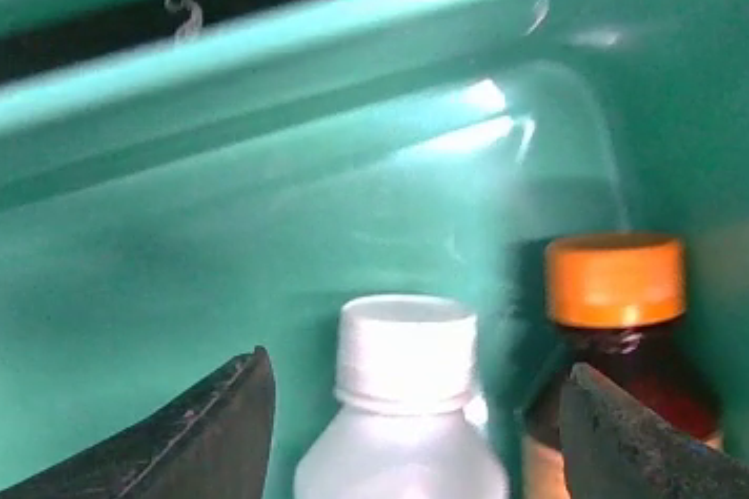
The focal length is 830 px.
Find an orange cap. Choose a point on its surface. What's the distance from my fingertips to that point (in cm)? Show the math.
Where the fingertips would meet: at (412, 382), depth ≈ 14.9 cm
Orange cap: at (609, 281), depth ≈ 17.4 cm
Forward = object depth - fingertip depth = 17.4 - 14.9 = 2.5 cm
Right of the fingertips ≈ 4.1 cm
Down from the fingertips ≈ -1.8 cm
Total distance = sqrt(forward^2 + right^2 + down^2) = sqrt(2.5^2 + 4.1^2 + (-1.8)^2) = 5.1 cm
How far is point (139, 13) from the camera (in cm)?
18.3
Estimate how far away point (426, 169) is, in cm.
19.4
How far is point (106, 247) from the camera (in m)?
0.19
